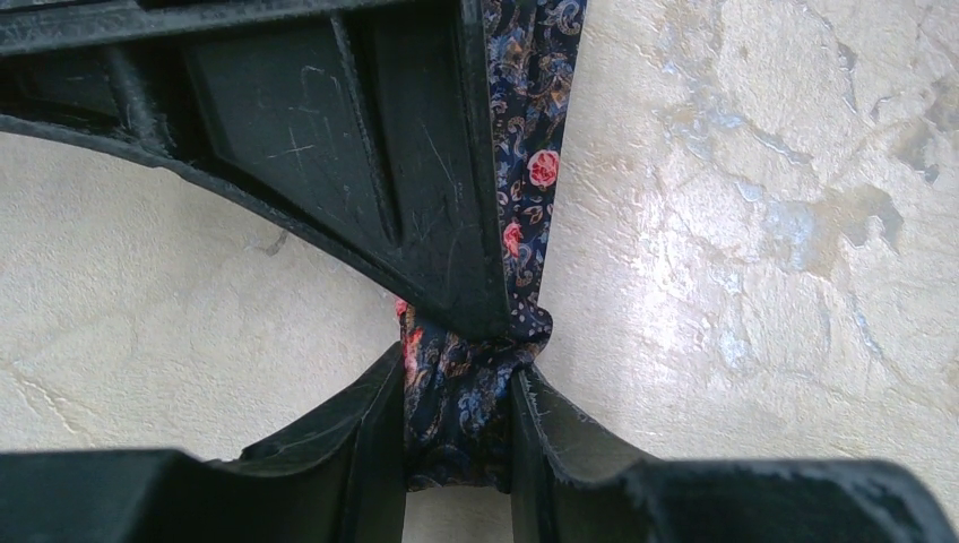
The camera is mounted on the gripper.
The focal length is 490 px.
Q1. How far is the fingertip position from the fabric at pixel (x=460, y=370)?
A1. 2.3 centimeters

